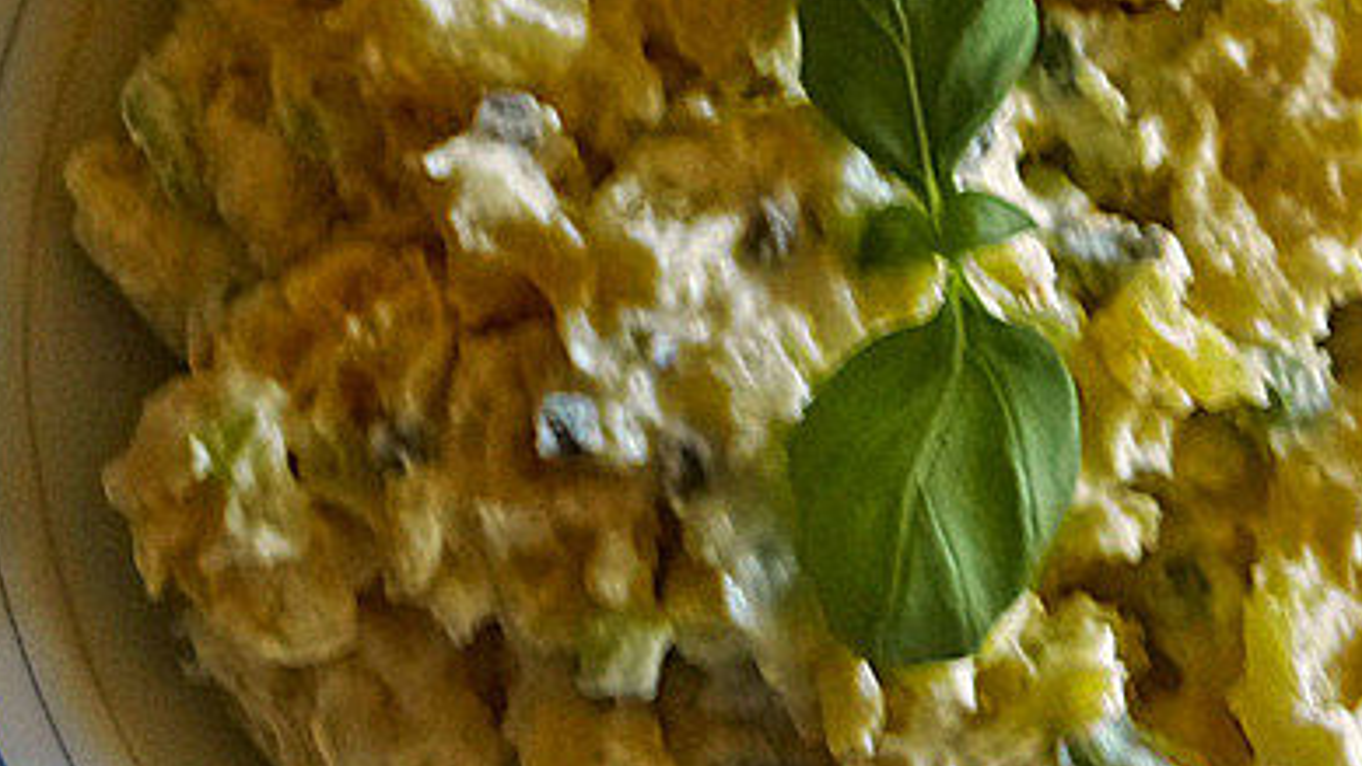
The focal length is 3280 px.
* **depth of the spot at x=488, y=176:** 0.320 m
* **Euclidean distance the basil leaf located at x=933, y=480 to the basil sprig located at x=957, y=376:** 0.010 m
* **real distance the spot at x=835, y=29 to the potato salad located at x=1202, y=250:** 0.048 m
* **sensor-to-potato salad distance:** 0.333 m
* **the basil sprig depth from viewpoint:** 0.305 m
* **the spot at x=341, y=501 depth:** 0.336 m
